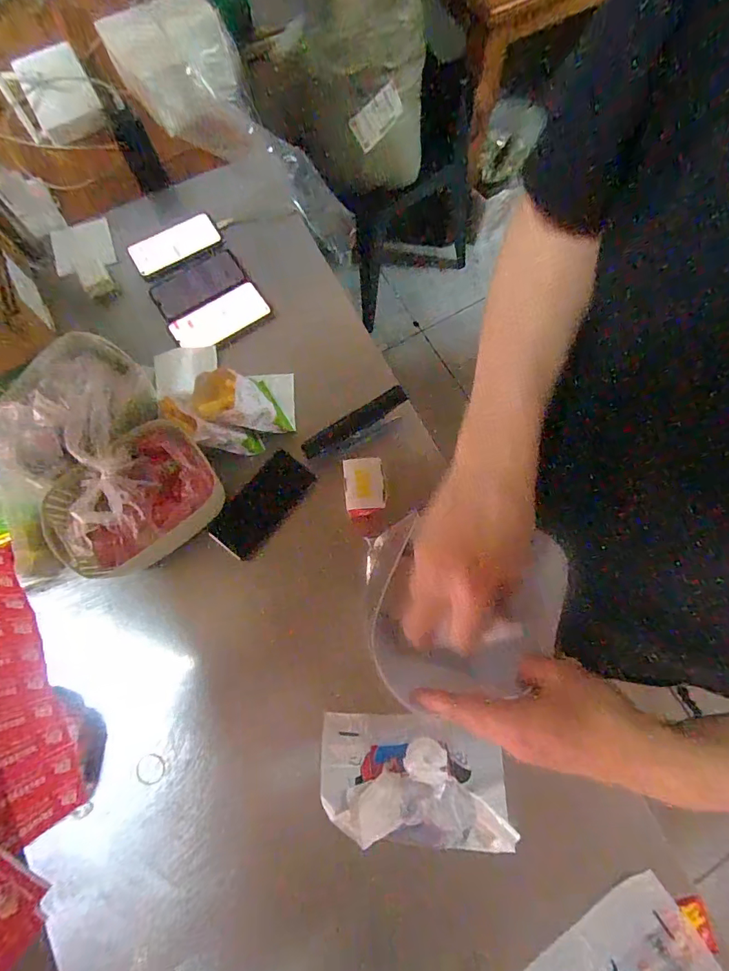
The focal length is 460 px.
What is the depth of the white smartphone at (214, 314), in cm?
75.8
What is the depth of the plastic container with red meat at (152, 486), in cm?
61.1
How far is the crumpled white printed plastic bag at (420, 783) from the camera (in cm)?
58.8
